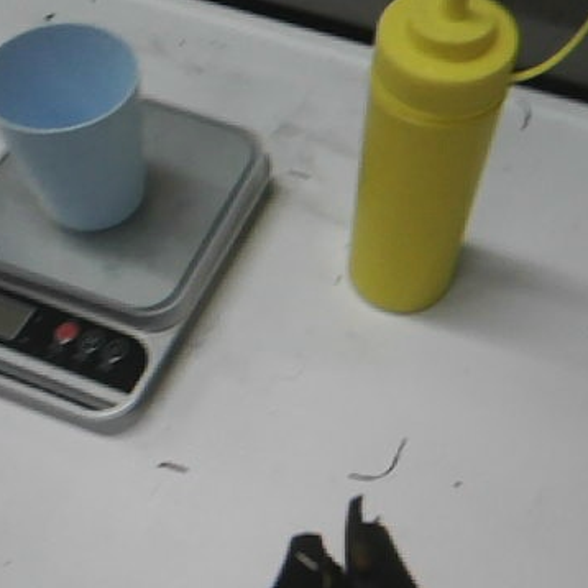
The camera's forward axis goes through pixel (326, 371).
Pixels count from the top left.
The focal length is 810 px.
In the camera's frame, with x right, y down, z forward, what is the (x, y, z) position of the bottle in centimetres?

(4.9, -13.2, 33.4)

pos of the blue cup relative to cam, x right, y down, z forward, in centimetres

(-13.9, -14.9, 42.4)

